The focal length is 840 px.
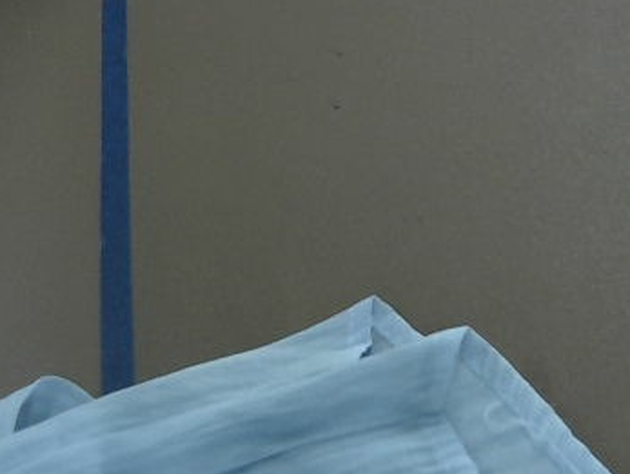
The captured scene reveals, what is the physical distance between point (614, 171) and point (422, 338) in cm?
6.6

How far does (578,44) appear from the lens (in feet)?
0.781

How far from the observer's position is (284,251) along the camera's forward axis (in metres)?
0.236

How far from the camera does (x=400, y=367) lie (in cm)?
20.0

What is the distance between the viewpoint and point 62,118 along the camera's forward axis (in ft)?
0.964

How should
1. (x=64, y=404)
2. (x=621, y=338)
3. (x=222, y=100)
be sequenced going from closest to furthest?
(x=621, y=338) → (x=64, y=404) → (x=222, y=100)

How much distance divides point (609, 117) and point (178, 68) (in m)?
0.143

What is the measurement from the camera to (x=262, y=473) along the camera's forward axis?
0.201 m

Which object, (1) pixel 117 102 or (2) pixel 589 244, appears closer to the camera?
(2) pixel 589 244

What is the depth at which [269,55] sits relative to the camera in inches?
10.88

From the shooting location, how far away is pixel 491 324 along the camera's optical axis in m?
0.205

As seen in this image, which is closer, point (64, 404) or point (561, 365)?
point (561, 365)

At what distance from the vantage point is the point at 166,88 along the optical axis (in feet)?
0.934

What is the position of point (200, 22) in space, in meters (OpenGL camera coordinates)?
(-0.039, 0.074, -0.296)

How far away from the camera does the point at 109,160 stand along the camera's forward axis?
0.905ft

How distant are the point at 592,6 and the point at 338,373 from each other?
5.20 inches

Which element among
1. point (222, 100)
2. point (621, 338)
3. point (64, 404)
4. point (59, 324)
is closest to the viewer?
point (621, 338)

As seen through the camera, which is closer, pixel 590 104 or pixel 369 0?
pixel 590 104

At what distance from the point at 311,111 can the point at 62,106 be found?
0.311 feet

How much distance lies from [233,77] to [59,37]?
8.2 centimetres

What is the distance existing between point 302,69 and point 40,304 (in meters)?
0.107

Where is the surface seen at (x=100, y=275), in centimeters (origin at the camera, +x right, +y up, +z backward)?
(-6.3, -1.1, -25.3)

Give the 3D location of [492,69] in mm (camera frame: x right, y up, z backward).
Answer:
(52, 49, -243)
